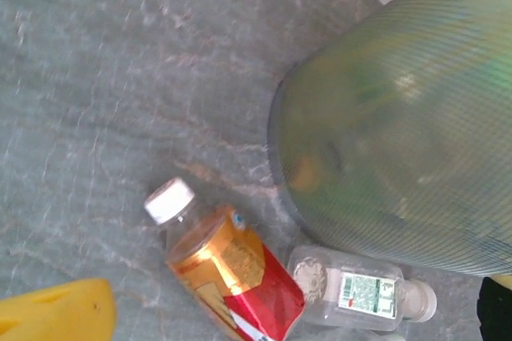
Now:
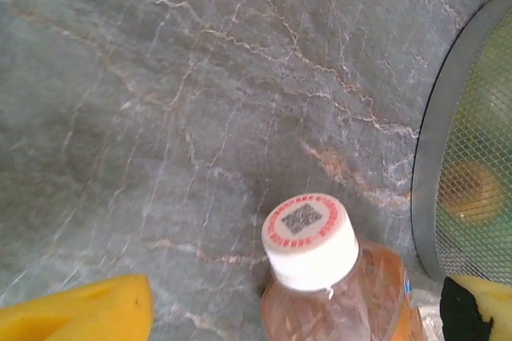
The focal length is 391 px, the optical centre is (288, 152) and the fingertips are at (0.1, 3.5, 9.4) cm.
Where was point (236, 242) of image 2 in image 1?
[144, 218]
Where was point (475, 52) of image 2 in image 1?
[284, 91]
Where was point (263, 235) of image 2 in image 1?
[145, 202]
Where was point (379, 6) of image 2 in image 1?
[208, 84]
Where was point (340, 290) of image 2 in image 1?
[182, 216]
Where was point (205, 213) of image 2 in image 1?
[121, 203]
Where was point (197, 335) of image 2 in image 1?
[131, 272]
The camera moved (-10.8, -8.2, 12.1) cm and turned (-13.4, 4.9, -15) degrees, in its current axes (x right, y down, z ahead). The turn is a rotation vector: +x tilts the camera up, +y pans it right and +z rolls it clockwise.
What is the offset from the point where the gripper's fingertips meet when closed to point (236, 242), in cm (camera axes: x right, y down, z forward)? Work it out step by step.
In image 1: (144, 218)
Lens distortion: small
Without the rotation = (144, 218) rotated by (13.4, -4.9, 15) degrees = (104, 82)
Disparity in y = 82 − 242 = -160 px
Pixels from centre = 82 − 152 = -70 px
Depth = (focal length × move down − pixels from centre × move ahead) / disparity = (391 × (-8.2) − (-70) × 12.1) / (-160) = (-3206.2 − (-847)) / (-160) = -2359.2 / (-160) = 14.7 cm
Right of the camera = (x − centre x) × depth / focal length = (236 − 288) × 14.7 / 391 = -2.0 cm
Down from the camera = (y − centre y) × depth / focal length = (242 − 152) × 14.7 / 391 = 3.4 cm
Offset = (right, down, depth) − fingertips = (-2.0, 3.4, 14.7) − (0.1, 3.5, 9.4) = (-2.1, -0.1, 5.3) cm
Would the fingertips close on that exact spot? no
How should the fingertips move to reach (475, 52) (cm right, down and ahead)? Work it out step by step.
In image 1: (284, 91)
Lens distortion: small
Without the rotation = (284, 91) rotated by (13.4, -4.9, 15) degrees = (279, -11)
Disparity in x = 279 − 475 = -196 px
Pixels from centre = 279 − 288 = -9 px
Depth = (focal length × move right − pixels from centre × move ahead) / disparity = (391 × (-10.8) − (-9) × 12.1) / (-196) = (-4222.8 − (-108.9)) / (-196) = -4113.9 / (-196) = 21.0 cm
Right of the camera ≈ 10.2 cm
Down from the camera ≈ -5.4 cm
Offset = (right, down, depth) − fingertips = (10.2, -5.4, 21.0) − (0.1, 3.5, 9.4) = (10.1, -8.9, 11.6) cm
Would the fingertips close on that exact spot? no
